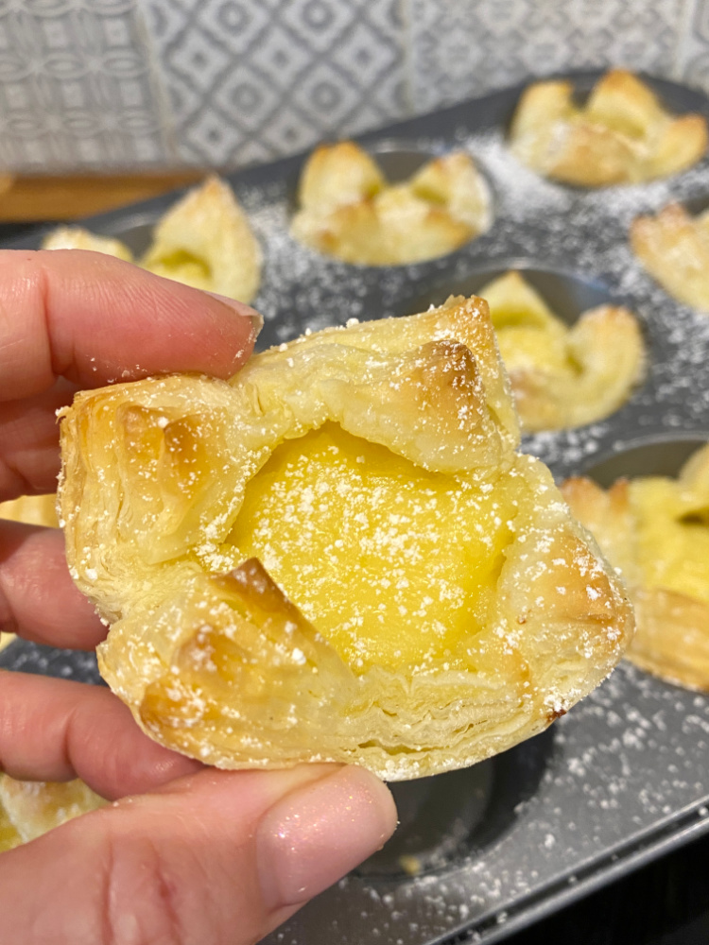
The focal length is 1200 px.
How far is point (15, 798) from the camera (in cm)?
22.9
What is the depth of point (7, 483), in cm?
23.8
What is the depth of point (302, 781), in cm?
16.5
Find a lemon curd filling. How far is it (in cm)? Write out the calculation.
Location: (376, 548)
Opposite edges: (251, 483), (490, 602)
Size in pixels = √((490 - 251)² + (602 - 483)²) = 267 px
Real size ≈ 3.8 cm
Distance from the camera = focal length × real size / size in pixels = 1200 × 3.8 / 267 = 17.1 cm
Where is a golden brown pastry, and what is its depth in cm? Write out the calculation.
Location: (335, 553)
Opposite edges: (60, 496), (628, 614)
Size in pixels = √((628 - 60)² + (614 - 496)²) = 580 px
Real size ≈ 8.1 cm
Distance from the camera = focal length × real size / size in pixels = 1200 × 8.1 / 580 = 16.8 cm
